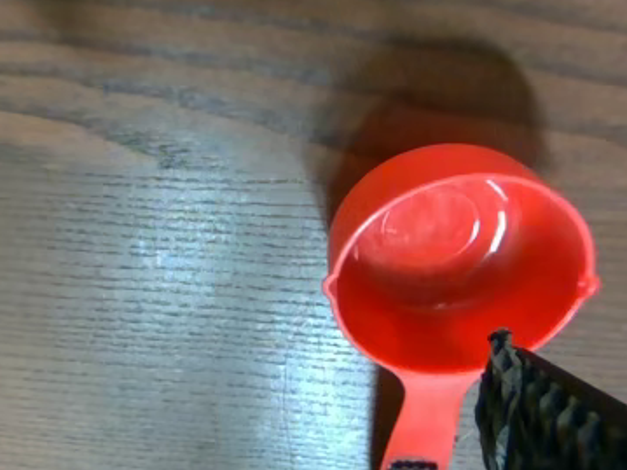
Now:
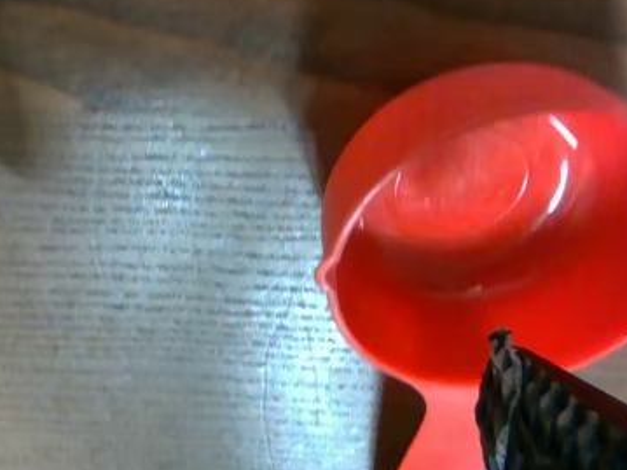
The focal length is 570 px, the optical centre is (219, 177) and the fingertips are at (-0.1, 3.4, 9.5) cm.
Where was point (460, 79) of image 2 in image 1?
[428, 152]
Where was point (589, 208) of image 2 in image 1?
[520, 247]
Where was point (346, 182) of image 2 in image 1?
[344, 223]
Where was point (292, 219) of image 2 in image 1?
[307, 249]
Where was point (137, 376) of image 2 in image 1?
[186, 370]
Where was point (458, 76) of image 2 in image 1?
[427, 149]
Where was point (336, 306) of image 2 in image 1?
[338, 313]
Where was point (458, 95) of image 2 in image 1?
[427, 162]
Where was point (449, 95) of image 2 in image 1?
[421, 162]
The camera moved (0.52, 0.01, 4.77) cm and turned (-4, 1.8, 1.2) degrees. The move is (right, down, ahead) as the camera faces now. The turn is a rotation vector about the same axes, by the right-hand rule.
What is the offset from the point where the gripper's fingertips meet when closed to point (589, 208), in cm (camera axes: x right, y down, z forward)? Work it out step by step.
Same point in image 1: (520, 247)
Lens distortion: small
With the camera's turn undone = (520, 247) rotated by (4, -1.8, -1.2) degrees = (497, 200)
Parallax in x = 497 - 589 = -92 px
Pixels from centre = 497 - 219 = 278 px
Depth = (focal length · move right - pixels from centre · move ahead) / parallax = (570 · 0.52 - 278 · 4.77) / (-92) = (296.4 - 1326.06) / (-92) = -1029.66 / (-92) = 11.2 cm
Right of the camera = (x - centre x) · depth / focal length = (589 - 219) · 11.2 / 570 = 7.3 cm
Down from the camera = (y - centre y) · depth / focal length = (208 - 177) · 11.2 / 570 = 0.6 cm
From the fingertips = (right, down, depth) - fingertips = (7.3, 0.6, 11.2) - (-0.1, 3.4, 9.5) = (7.4, -2.8, 1.7) cm
Would the fingertips close on that exact spot? no
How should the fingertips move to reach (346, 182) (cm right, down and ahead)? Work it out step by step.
Same point in image 1: (344, 223)
Lens distortion: small
With the camera's turn undone = (344, 223) rotated by (4, -1.8, -1.2) degrees = (326, 181)
Parallax in x = 326 - 346 = -20 px
Pixels from centre = 326 - 219 = 107 px
Depth = (focal length · move right - pixels from centre · move ahead) / parallax = (570 · 0.52 - 107 · 4.77) / (-20) = (296.4 - 510.39) / (-20) = -213.99 / (-20) = 10.7 cm
Right of the camera = (x - centre x) · depth / focal length = (346 - 219) · 10.7 / 570 = 2.4 cm
Down from the camera = (y - centre y) · depth / focal length = (182 - 177) · 10.7 / 570 = 0.1 cm
From the fingertips = (right, down, depth) - fingertips = (2.4, 0.1, 10.7) - (-0.1, 3.4, 9.5) = (2.5, -3.3, 1.2) cm
Would the fingertips close on that exact spot? no
